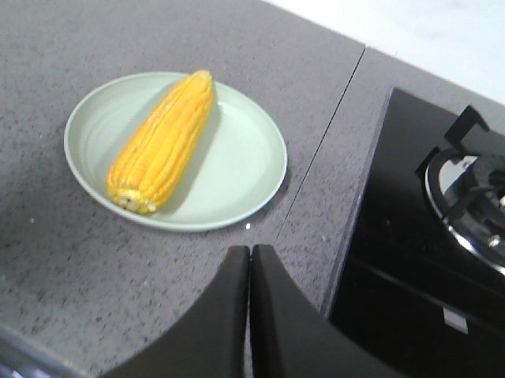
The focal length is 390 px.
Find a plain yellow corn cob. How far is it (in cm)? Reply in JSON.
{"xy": [144, 175], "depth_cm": 29.5}
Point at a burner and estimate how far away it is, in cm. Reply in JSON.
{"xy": [463, 185], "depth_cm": 40.6}
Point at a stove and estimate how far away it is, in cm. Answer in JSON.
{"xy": [420, 298], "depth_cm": 32.0}
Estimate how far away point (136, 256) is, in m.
0.28
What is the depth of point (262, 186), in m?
0.35
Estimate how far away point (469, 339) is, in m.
0.31
